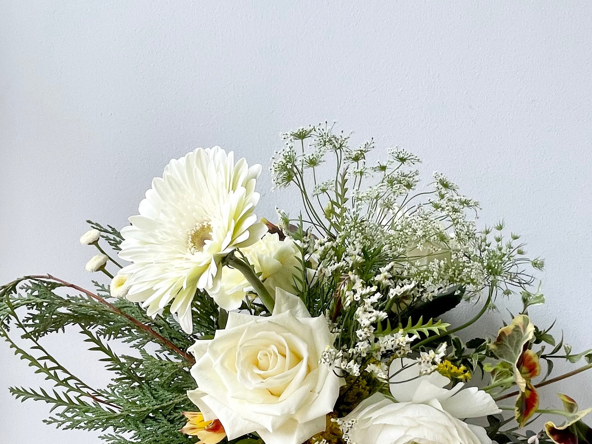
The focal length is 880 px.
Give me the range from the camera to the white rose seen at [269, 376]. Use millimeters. 494mm
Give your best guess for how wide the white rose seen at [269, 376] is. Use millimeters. 84mm
